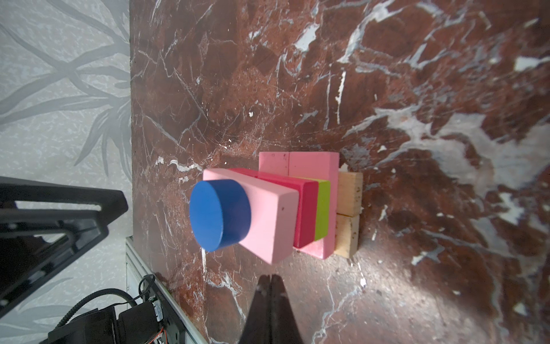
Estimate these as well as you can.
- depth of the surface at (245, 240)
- 9.2 centimetres.
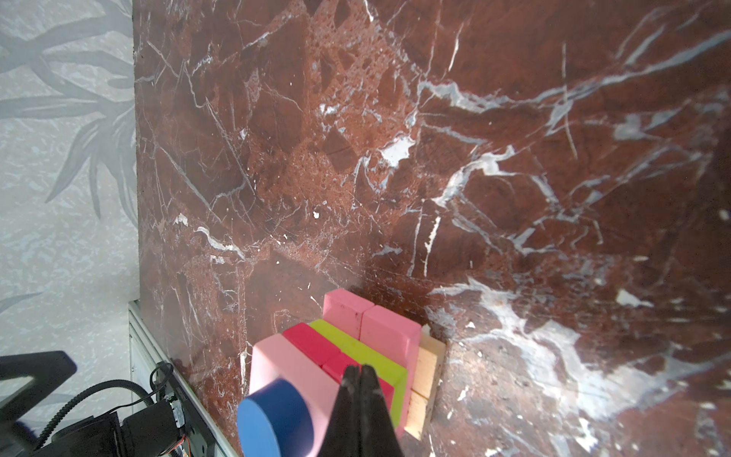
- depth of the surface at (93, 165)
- 49.6 centimetres.
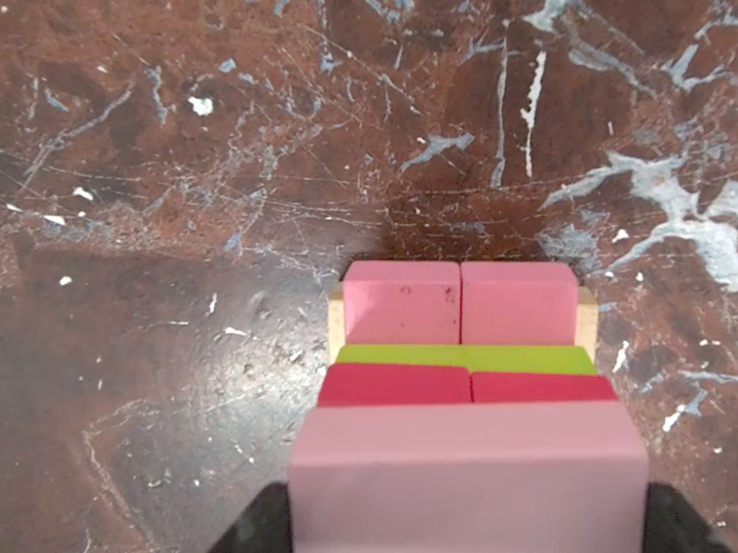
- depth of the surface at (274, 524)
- 9.4 centimetres.
